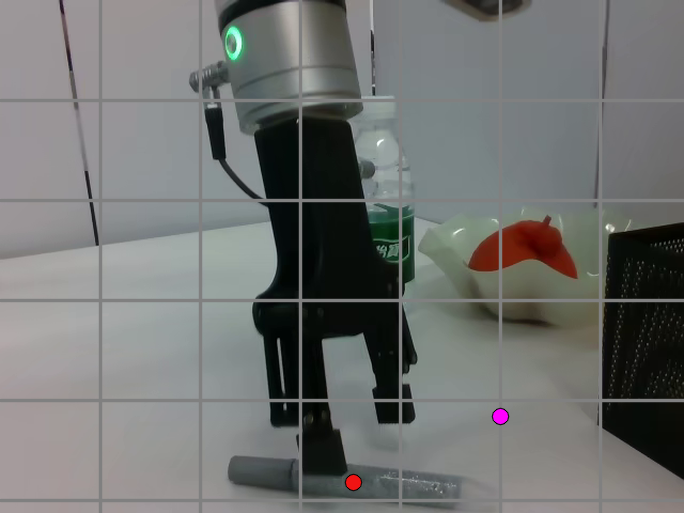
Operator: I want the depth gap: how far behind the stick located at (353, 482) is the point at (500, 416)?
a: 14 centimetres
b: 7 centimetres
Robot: b
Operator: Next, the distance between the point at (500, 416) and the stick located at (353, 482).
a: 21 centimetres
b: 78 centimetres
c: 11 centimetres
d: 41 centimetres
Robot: c
